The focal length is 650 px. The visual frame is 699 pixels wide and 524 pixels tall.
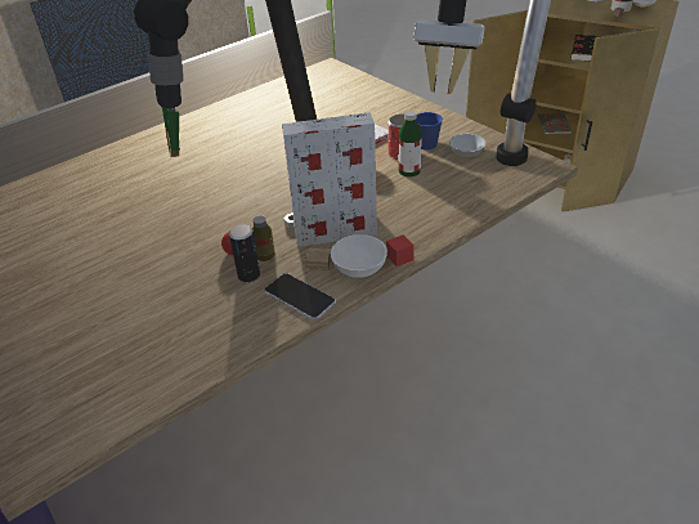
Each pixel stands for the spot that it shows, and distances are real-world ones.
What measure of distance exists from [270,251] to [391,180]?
43.7cm

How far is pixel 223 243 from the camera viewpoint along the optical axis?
1.539 metres

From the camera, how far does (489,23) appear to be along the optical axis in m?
2.746

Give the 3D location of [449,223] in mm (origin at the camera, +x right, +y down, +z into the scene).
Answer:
(248, -96, 1626)

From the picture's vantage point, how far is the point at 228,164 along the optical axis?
6.213 ft

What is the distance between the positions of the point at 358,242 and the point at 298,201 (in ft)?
0.569

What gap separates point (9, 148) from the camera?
182.8 cm

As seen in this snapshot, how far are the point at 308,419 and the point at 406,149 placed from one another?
1.002 metres

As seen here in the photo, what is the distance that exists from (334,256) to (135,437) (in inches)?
22.90

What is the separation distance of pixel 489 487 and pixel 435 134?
1.069 meters

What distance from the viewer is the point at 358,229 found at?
157.9 centimetres

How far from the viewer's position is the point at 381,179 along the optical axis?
1791 millimetres

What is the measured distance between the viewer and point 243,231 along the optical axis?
1418mm

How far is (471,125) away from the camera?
6.538ft

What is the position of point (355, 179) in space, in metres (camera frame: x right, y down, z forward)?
(0.014, -0.189, 1.485)

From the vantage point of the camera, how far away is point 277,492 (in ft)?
6.590

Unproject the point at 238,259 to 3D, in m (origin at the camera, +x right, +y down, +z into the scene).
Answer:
(-0.249, -0.006, 1.442)
